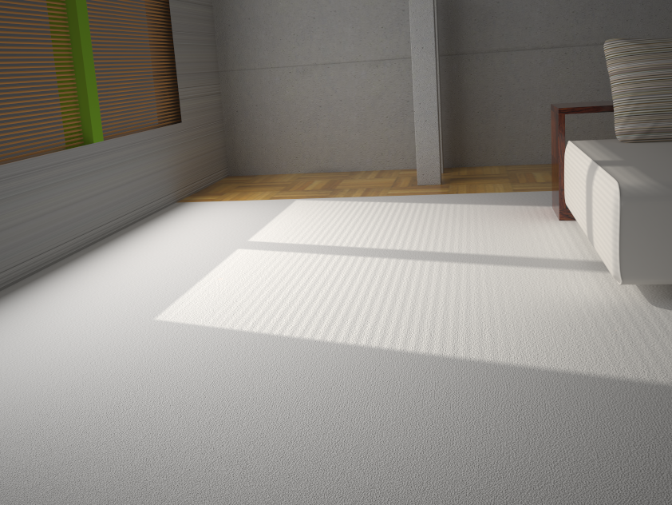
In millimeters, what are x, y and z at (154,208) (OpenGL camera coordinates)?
(-1464, 351, -5658)

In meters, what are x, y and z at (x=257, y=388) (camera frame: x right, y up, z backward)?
(-0.27, -0.47, -2.48)

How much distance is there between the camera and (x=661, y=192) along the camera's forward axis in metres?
2.86

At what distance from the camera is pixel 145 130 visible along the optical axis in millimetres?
5993

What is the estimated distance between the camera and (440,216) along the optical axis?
191 inches

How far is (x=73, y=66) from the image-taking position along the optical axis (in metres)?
4.62

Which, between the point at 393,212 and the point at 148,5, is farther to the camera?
the point at 148,5

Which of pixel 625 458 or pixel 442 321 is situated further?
pixel 442 321

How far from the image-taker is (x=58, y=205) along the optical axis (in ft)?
14.3

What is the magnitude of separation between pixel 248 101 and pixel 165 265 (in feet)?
11.3

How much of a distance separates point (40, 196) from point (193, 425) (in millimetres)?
2469

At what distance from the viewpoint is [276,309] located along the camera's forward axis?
3248 millimetres

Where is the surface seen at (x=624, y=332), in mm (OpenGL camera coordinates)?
(1098, -302, -2740)

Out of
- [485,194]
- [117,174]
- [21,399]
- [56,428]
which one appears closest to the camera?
[56,428]

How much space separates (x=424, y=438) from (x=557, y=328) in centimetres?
98

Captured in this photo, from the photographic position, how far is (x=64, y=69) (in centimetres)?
464

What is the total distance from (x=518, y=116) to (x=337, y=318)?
4.30m

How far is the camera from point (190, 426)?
7.40 feet

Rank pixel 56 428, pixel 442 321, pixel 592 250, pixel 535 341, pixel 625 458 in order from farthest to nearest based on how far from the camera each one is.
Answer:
pixel 592 250 > pixel 442 321 > pixel 535 341 > pixel 56 428 > pixel 625 458

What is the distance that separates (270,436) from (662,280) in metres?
1.79

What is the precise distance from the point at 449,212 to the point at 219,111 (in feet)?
10.3

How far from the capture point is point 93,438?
7.29ft

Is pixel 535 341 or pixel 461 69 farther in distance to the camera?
pixel 461 69
